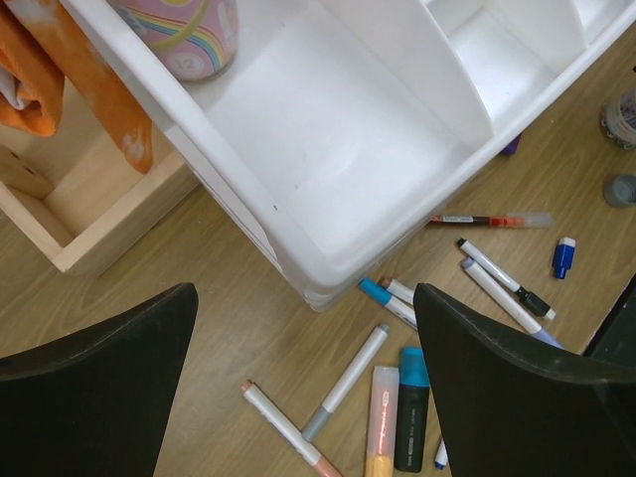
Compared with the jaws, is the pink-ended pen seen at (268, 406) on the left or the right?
left
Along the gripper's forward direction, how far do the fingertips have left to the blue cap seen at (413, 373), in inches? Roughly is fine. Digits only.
2
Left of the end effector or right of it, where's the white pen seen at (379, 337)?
right
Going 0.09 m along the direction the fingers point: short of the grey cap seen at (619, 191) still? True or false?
True
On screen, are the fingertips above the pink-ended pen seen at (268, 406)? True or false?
True
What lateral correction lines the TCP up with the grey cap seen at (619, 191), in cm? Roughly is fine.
right by 31
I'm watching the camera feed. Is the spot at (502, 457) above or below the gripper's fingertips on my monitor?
Below
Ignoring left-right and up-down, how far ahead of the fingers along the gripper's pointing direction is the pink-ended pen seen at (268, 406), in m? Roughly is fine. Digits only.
0.03
